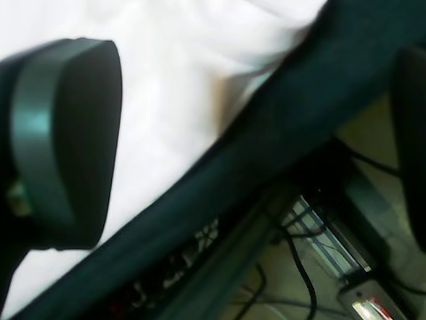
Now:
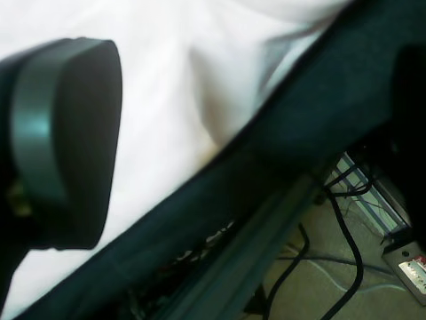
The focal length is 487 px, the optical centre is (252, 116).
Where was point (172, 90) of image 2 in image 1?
[155, 117]
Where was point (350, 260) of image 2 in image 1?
[304, 302]
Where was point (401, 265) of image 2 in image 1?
[355, 306]
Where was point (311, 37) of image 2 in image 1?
[263, 76]
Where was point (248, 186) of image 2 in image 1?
[213, 197]
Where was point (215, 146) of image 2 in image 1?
[186, 163]
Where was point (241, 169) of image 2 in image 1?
[208, 182]
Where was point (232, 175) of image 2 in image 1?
[200, 188]
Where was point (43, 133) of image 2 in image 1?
on the gripper
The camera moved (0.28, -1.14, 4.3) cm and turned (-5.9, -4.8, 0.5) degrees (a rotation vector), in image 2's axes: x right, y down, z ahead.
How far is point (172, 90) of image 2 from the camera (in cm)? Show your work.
Match in image 1: (155, 117)
Lens distortion: small
With the camera's turn undone = (155, 117) rotated by (5.9, 4.8, -0.5) degrees = (196, 68)
Disparity in x = 196 − 172 = 24 px
Pixels from centre = 196 − 252 = -56 px
Depth = (focal length × move right − pixels from centre × move ahead) / disparity = (487 × 0.28 − (-56) × 4.3) / 24 = (136.36 − (-240.8)) / 24 = 377.16 / 24 = 15.7 cm
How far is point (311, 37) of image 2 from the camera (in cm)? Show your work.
Match in image 1: (263, 76)
Lens distortion: small
With the camera's turn undone = (263, 76) rotated by (5.9, 4.8, -0.5) degrees = (304, 24)
Disparity in y = 24 − 37 = -13 px
Pixels from centre = 24 − 116 = -92 px
Depth = (focal length × move down − pixels from centre × move ahead) / disparity = (487 × (-1.14) − (-92) × 4.3) / (-13) = (-555.18 − (-395.6)) / (-13) = -159.58 / (-13) = 12.3 cm
